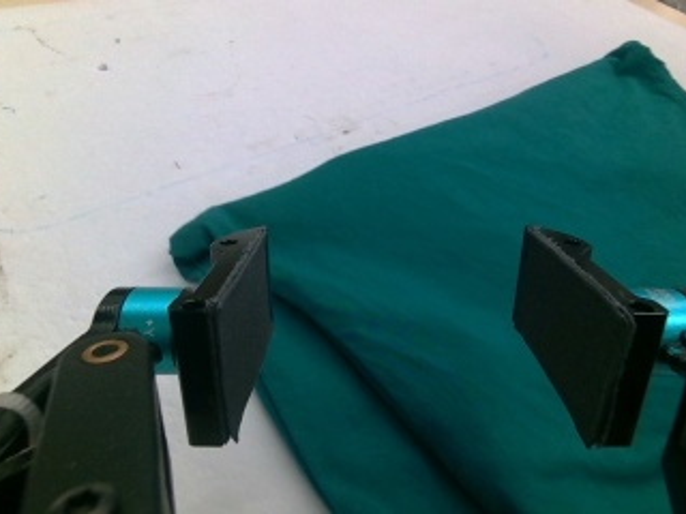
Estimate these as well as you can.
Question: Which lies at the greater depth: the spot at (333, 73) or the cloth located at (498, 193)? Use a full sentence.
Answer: For the spot at (333, 73) versus the cloth located at (498, 193), the deeper object is the spot at (333, 73).

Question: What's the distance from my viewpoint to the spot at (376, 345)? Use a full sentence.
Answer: The range from the camera to the spot at (376, 345) is 16.9 centimetres.

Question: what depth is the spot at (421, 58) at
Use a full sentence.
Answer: The distance between the lens and the spot at (421, 58) is 33.9 centimetres.

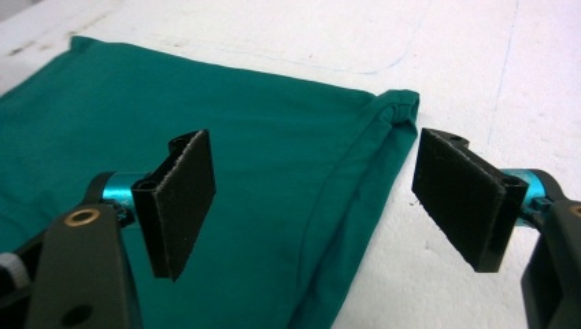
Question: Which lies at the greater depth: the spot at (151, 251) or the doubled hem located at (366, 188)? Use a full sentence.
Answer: For the spot at (151, 251) versus the doubled hem located at (366, 188), the deeper object is the doubled hem located at (366, 188).

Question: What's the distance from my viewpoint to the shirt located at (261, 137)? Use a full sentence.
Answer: The range from the camera to the shirt located at (261, 137) is 20.5 centimetres.

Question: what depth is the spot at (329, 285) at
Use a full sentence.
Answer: The distance between the lens and the spot at (329, 285) is 14.2 centimetres.

